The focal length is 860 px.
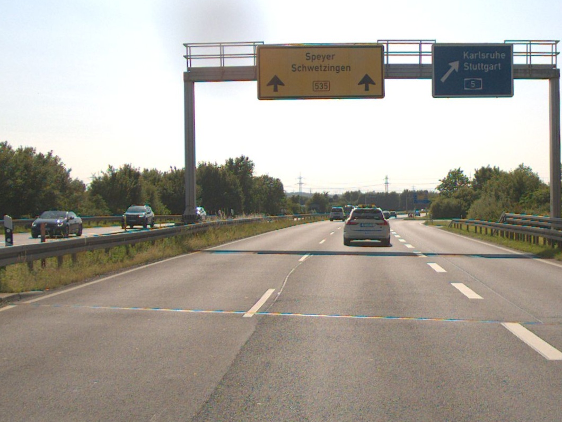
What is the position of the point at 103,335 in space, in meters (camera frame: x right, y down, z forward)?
(-2.05, 1.37, 10.25)

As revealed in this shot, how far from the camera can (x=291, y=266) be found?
2193 centimetres

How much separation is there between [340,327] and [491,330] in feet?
6.25

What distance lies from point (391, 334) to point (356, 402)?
3708 mm

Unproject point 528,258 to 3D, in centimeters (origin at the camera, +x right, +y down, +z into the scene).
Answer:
(761, 139, 2578)

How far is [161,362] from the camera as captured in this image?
8.57 meters

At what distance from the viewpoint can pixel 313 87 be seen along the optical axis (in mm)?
35327

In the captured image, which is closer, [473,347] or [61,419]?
[61,419]

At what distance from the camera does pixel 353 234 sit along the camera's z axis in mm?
32639

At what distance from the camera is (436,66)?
34908 millimetres

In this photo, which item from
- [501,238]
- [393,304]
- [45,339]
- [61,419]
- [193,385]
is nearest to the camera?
[61,419]

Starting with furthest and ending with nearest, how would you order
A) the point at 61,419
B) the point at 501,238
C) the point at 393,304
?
the point at 501,238 > the point at 393,304 > the point at 61,419

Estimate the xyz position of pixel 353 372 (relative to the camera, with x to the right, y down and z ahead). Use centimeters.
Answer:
(67, 142, 791)

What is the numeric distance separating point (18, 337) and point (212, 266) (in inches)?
451

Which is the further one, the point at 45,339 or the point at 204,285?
the point at 204,285

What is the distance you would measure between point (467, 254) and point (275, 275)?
10400 mm

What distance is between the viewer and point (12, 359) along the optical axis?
28.7 ft

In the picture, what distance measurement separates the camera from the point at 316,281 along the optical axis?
17.6 meters

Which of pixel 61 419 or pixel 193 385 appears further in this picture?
pixel 193 385

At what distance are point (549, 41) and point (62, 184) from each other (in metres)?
47.0

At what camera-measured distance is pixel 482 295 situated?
48.4 feet

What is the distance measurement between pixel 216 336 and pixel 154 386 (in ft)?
8.92

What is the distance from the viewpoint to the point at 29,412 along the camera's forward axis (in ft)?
21.6
